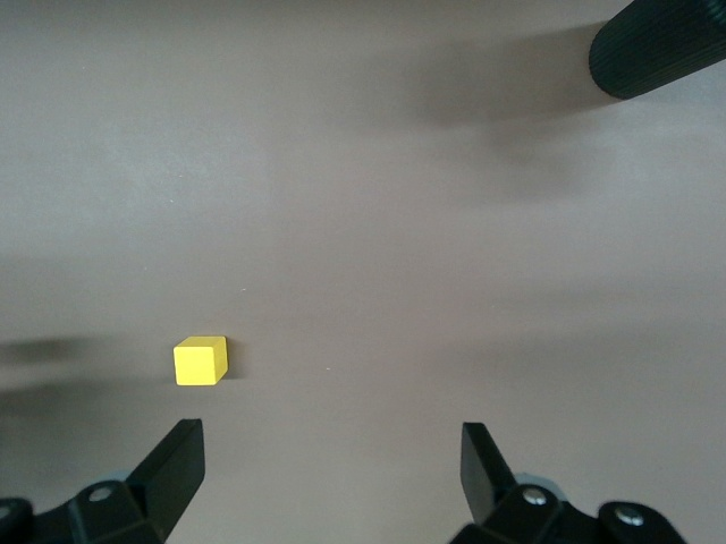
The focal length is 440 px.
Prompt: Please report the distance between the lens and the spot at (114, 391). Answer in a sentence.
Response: The distance between the camera and the spot at (114, 391) comes out to 23.4 inches.

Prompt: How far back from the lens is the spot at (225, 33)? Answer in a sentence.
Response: The spot at (225, 33) lies at roughly 20.7 inches from the camera.

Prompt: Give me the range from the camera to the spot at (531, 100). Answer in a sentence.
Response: The spot at (531, 100) lies at roughly 21.0 inches from the camera.

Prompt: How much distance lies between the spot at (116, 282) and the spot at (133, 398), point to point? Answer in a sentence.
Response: The straight-line distance between the spot at (116, 282) and the spot at (133, 398) is 6.3 inches.

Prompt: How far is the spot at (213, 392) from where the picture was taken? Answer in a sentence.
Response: The scene depth at the spot at (213, 392) is 23.3 inches.

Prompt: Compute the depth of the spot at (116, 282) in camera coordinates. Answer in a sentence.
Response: In camera coordinates, the spot at (116, 282) has a depth of 22.5 inches.

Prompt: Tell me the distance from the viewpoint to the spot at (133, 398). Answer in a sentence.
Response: The spot at (133, 398) sits 23.4 inches from the camera.

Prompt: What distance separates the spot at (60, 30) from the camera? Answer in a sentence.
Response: Relative to the camera, the spot at (60, 30) sits at a depth of 20.8 inches.

